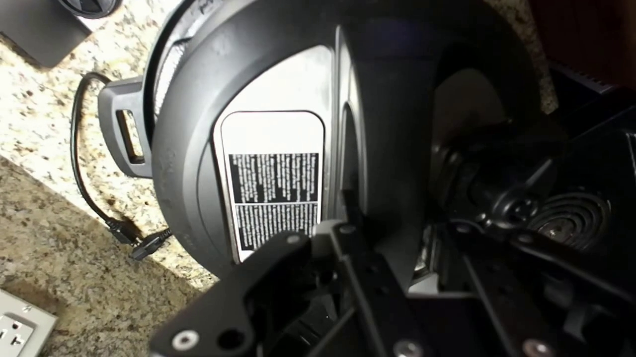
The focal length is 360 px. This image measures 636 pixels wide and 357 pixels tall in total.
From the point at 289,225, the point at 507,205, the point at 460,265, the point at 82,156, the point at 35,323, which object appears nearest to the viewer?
the point at 460,265

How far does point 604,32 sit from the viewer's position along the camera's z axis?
121.2 centimetres

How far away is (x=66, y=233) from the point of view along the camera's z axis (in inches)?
18.05

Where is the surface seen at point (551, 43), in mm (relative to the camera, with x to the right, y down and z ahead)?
(780, -460, 1231)

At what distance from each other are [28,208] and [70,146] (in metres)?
0.088

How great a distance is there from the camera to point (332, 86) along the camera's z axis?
152mm

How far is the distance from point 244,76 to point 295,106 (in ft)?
0.082

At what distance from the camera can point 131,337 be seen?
46.0 cm

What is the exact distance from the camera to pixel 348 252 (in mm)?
110

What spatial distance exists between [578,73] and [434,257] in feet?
1.671

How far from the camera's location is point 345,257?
0.104 meters

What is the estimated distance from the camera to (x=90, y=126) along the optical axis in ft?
1.423

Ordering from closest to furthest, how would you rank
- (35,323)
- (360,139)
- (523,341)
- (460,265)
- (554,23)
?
(523,341)
(460,265)
(360,139)
(35,323)
(554,23)

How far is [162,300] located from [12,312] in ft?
0.627

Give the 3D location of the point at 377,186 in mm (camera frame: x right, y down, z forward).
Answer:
(22, 3, 139)

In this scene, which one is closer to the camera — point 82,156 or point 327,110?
point 327,110

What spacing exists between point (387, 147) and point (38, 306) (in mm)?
438

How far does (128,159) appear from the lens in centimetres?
25.1

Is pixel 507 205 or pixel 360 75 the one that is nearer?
pixel 360 75

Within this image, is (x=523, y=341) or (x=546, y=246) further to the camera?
(x=546, y=246)

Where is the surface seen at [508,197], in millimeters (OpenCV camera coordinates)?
(81, 8, 156)

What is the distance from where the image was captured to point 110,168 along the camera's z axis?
18.35 inches

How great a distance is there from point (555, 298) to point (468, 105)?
0.089m
